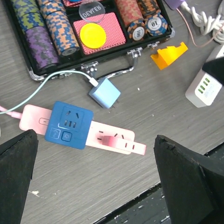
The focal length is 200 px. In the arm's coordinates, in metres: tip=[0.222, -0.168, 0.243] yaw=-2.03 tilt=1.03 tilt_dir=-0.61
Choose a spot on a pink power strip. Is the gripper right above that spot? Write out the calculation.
Pink power strip: at (115, 140)
Going straight down, the gripper lands at: (72, 139)
Offset right in the picture ≈ 0.065 m
Offset up in the picture ≈ -0.001 m
Picture right, in the arm's axes = (cos(yaw), sin(yaw)) = (cos(-2.03), sin(-2.03)) = (-0.443, -0.896)
Picture up, in the arm's axes = (-sin(yaw), cos(yaw)) = (0.896, -0.443)
Move = offset right * picture right + offset up * picture up = 0.065 * (-0.443, -0.896) + (-0.001) * (0.896, -0.443) = (-0.030, -0.058) m
Goal = tip + move = (0.222, -0.168) + (-0.030, -0.058) = (0.192, -0.226) m
Length of the move = sqrt((-0.030)^2 + (-0.058)^2) = 0.065 m
Lined up (within 0.02 m)? 0.065 >= 0.02, so no
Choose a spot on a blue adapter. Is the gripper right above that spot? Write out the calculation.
Blue adapter: at (68, 124)
Going straight down, the gripper lands at: (72, 139)
Offset right in the picture ≈ -0.007 m
Offset up in the picture ≈ 0.020 m
Picture right, in the arm's axes = (cos(yaw), sin(yaw)) = (cos(-2.03), sin(-2.03)) = (-0.443, -0.896)
Picture up, in the arm's axes = (-sin(yaw), cos(yaw)) = (0.896, -0.443)
Move = offset right * picture right + offset up * picture up = -0.007 * (-0.443, -0.896) + 0.020 * (0.896, -0.443) = (0.021, -0.003) m
Goal = tip + move = (0.222, -0.168) + (0.021, -0.003) = (0.243, -0.171) m
Length of the move = sqrt(0.021^2 + (-0.003)^2) = 0.021 m
Lined up (within 0.02 m)? 0.021 >= 0.02, so no
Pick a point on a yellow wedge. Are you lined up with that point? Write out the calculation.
Yellow wedge: at (168, 54)
Going straight down, the gripper lands at: (72, 139)
Offset right in the picture ≈ 0.197 m
Offset up in the picture ≈ 0.173 m
Picture right, in the arm's axes = (cos(yaw), sin(yaw)) = (cos(-2.03), sin(-2.03)) = (-0.443, -0.896)
Picture up, in the arm's axes = (-sin(yaw), cos(yaw)) = (0.896, -0.443)
Move = offset right * picture right + offset up * picture up = 0.197 * (-0.443, -0.896) + 0.173 * (0.896, -0.443) = (0.068, -0.253) m
Goal = tip + move = (0.222, -0.168) + (0.068, -0.253) = (0.290, -0.421) m
Length of the move = sqrt(0.068^2 + (-0.253)^2) = 0.262 m
Lined up (within 0.02 m)? 0.262 >= 0.02, so no
